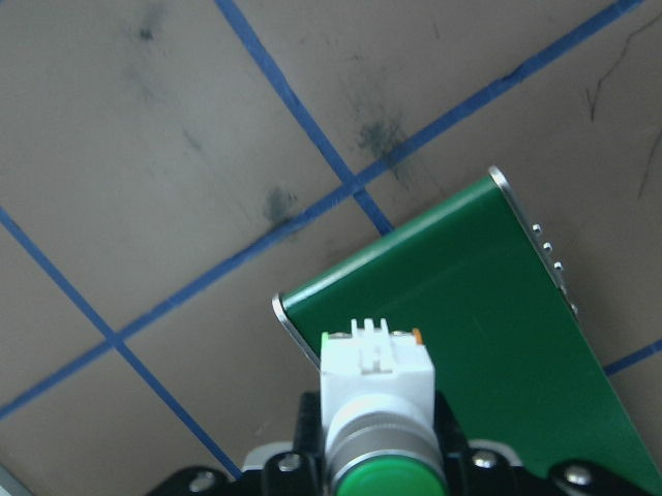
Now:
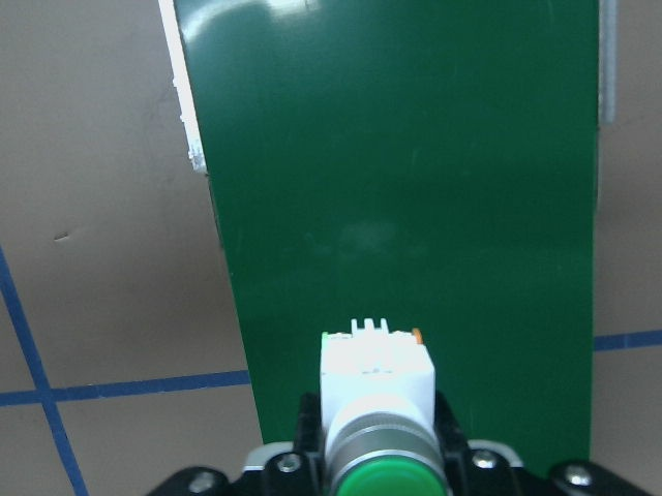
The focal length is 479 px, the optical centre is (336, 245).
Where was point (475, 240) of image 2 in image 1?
[509, 361]
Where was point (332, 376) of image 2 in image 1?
moved
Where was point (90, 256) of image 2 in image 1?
[269, 422]
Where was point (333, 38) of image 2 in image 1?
[380, 293]
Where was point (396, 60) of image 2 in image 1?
[420, 290]
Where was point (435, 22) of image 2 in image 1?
[434, 264]
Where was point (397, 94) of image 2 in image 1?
[428, 306]
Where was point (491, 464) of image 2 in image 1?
on the gripper
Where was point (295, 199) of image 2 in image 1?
hidden
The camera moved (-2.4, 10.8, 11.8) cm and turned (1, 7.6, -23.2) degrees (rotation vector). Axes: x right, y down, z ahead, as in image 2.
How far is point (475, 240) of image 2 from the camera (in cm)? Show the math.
Same point in image 1: (509, 361)
Lens distortion: small
With the camera's turn undone = (509, 361) rotated by (-1, -7.6, 23.2) degrees = (384, 411)
Parallax in y = 411 - 240 = 171 px
Pixels from centre = 411 - 245 = 166 px
Depth = (focal length · move down - pixels from centre · move ahead) / parallax = (479 · 10.8 - 166 · 11.8) / 171 = (5173.2 - 1958.8) / 171 = 3214.4 / 171 = 18.8 cm
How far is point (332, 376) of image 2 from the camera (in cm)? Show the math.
Same point in image 1: it moved, so can't triangulate
Depth by eye ≈ 13.1 cm
